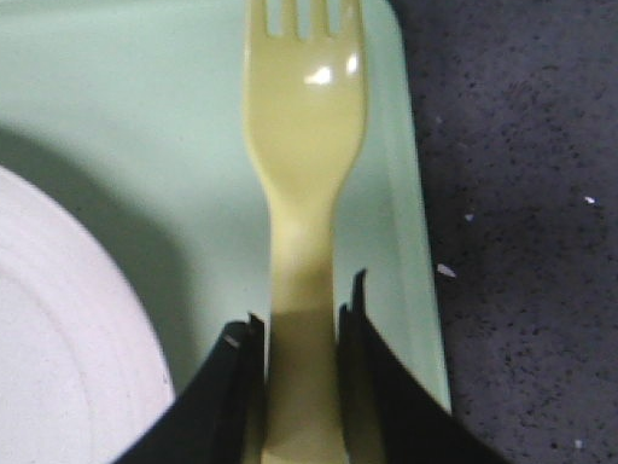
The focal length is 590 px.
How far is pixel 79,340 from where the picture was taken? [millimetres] Approx. 216 mm.
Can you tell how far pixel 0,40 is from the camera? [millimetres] Approx. 221 mm.
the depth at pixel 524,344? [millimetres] Approx. 230 mm.
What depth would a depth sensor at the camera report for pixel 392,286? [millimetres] Approx. 226 mm.
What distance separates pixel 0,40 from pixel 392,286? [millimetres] Approx. 176 mm.
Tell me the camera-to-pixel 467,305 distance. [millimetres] Approx. 230 mm.
